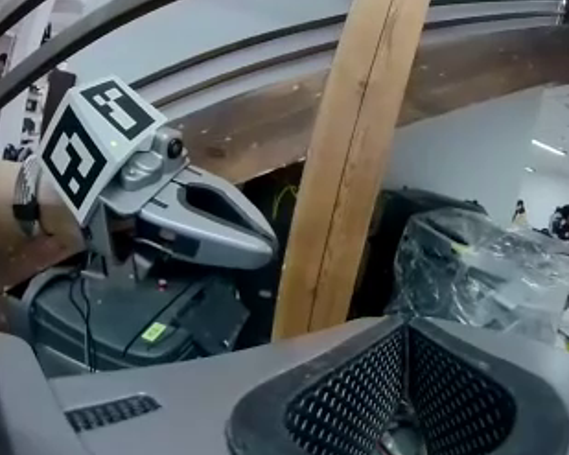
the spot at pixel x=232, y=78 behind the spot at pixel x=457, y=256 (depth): 1.1 m
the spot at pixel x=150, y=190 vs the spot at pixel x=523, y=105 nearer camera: The spot at pixel x=150, y=190
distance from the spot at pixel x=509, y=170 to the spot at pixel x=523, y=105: 0.6 m
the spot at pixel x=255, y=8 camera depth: 1.7 m
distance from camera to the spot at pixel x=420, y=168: 1.8 m
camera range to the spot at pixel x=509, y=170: 1.8 m
